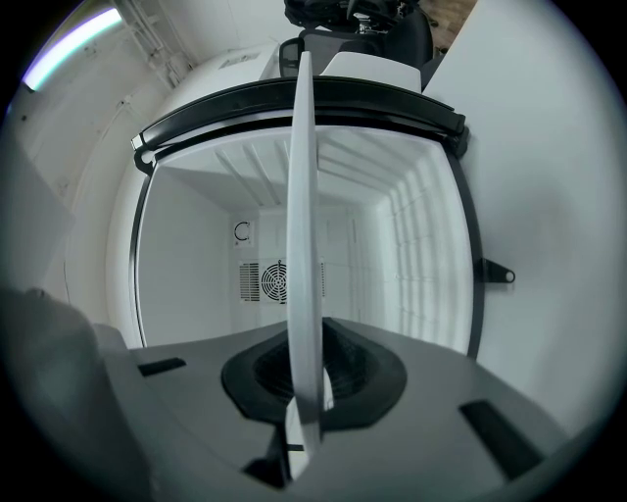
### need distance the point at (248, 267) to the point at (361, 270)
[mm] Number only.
263

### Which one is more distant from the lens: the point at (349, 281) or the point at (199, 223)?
point at (349, 281)

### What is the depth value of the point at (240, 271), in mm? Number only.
328

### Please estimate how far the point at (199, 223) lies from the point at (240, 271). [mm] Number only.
143

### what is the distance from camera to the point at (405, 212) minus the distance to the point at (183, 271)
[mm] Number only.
50

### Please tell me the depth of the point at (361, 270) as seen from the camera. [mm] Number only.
331

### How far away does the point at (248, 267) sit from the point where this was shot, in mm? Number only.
329

